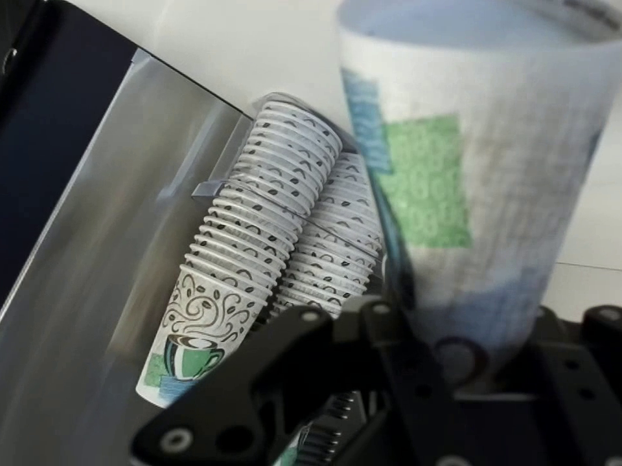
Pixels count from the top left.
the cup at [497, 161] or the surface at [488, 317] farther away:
the surface at [488, 317]
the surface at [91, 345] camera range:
46.9 cm
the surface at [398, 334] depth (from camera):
11.2 cm
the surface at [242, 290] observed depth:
41.2 cm
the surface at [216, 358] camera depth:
41.1 cm
